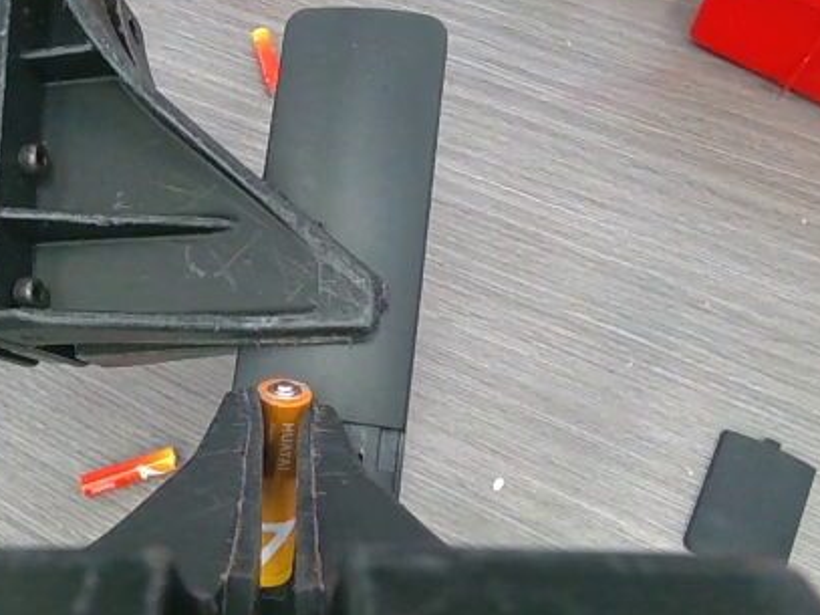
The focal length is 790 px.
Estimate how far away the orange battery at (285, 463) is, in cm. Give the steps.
Physical span ≈ 4.0 cm
Edge pixels: (284, 379), (287, 581)
Span in the image = √((287 − 284)² + (581 − 379)²) = 202 px
Distance from the camera = focal length × physical span / span in the image = 790 × 4.0 / 202 = 15.6 cm
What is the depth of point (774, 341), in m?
0.355
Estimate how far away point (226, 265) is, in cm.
16.5
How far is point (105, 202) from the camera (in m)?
0.171
